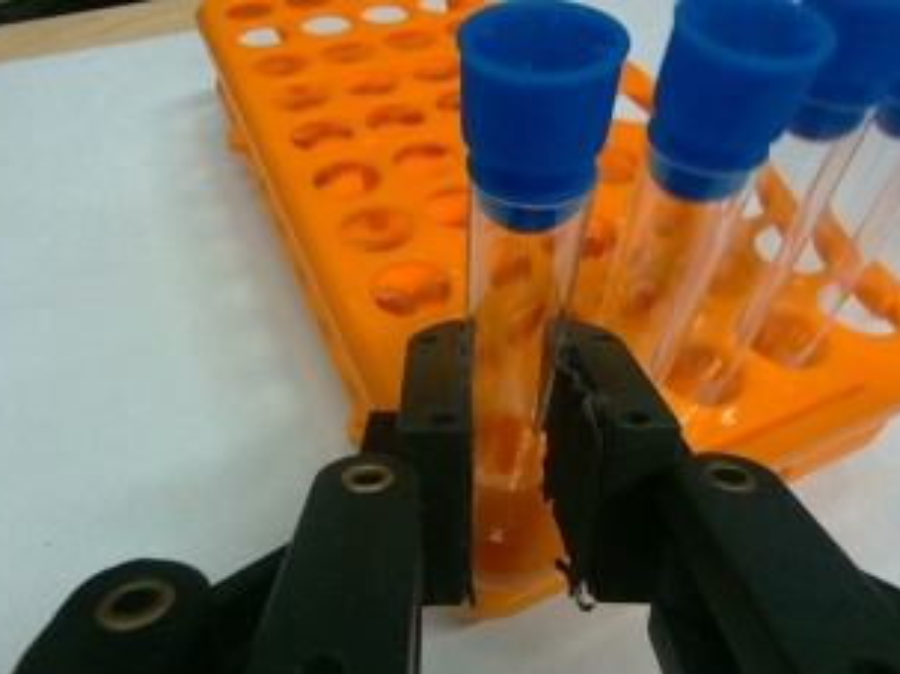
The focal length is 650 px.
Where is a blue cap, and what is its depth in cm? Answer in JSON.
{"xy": [542, 48], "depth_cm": 6.1}
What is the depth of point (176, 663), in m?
0.05
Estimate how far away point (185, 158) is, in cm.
25.8
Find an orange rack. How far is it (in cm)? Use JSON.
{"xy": [337, 81], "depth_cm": 20.4}
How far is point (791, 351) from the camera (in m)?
0.13
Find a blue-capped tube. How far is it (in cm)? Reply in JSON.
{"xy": [687, 185], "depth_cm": 7.6}
